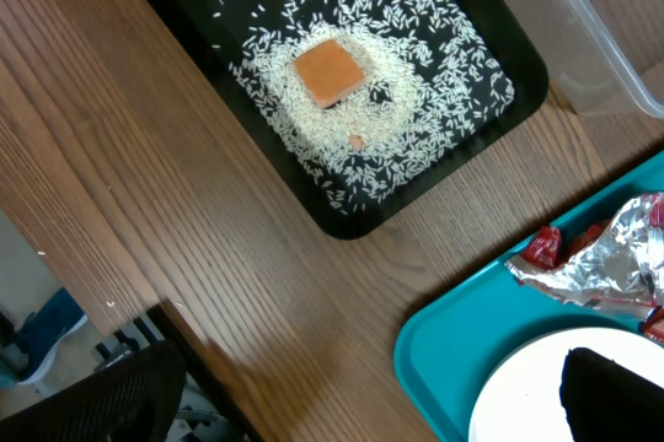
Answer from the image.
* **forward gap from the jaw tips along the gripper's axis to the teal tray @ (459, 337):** 184 millimeters
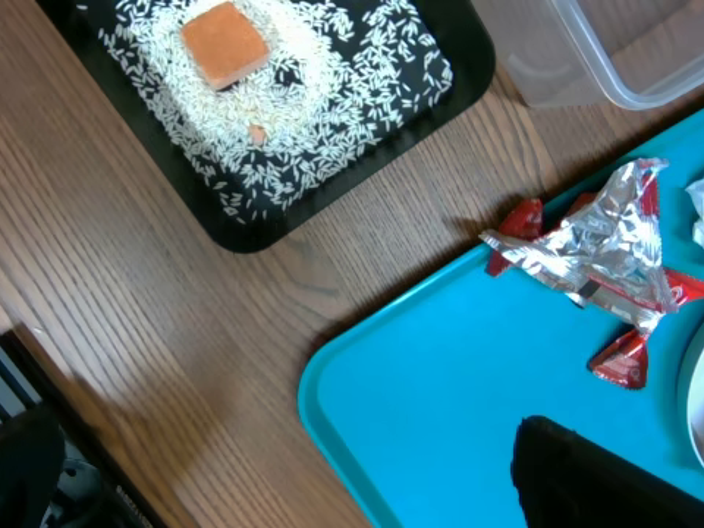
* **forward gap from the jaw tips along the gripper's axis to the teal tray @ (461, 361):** 196 millimeters
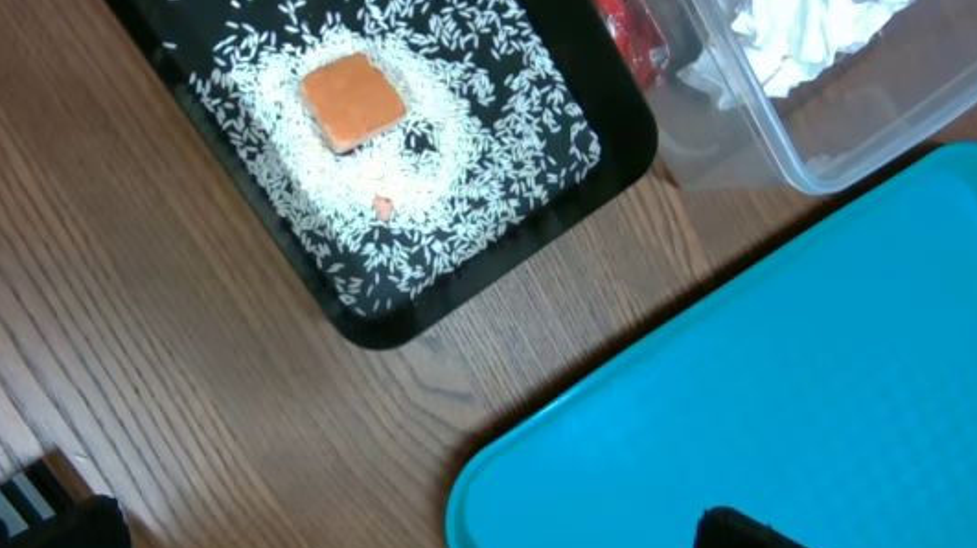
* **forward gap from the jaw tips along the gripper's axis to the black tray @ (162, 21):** 246 millimeters
